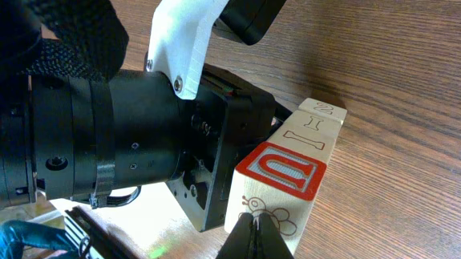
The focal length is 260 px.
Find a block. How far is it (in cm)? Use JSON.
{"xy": [313, 107], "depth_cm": 17.4}
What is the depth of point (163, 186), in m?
0.33
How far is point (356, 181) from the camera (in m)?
0.19
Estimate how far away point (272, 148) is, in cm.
11.4
